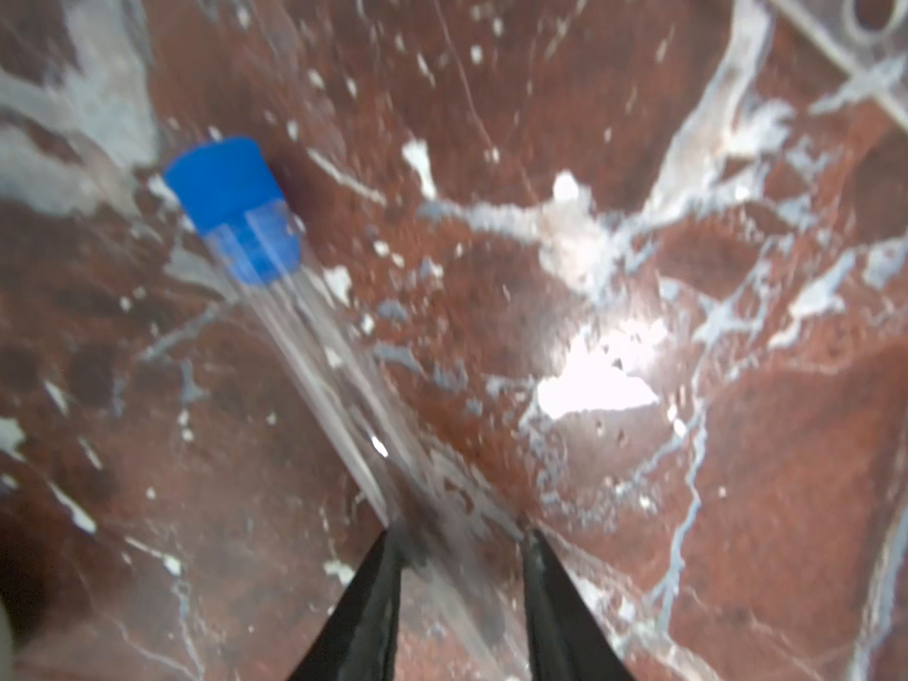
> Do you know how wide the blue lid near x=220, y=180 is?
1.6 centimeters.
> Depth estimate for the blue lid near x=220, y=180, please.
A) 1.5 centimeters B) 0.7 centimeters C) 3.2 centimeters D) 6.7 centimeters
D
